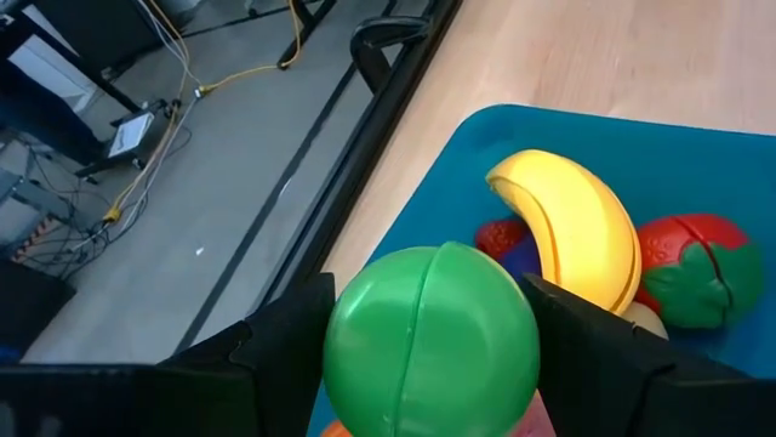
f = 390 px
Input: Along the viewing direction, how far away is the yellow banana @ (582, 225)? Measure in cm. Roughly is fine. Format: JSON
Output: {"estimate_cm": 14}
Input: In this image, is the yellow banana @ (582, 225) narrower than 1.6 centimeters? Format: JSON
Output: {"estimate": false}
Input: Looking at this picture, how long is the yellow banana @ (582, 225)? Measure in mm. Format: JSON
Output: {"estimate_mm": 75}
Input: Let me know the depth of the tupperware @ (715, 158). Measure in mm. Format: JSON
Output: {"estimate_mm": 129}
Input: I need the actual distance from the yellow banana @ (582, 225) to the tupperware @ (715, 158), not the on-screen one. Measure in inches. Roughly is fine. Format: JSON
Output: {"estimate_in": 2}
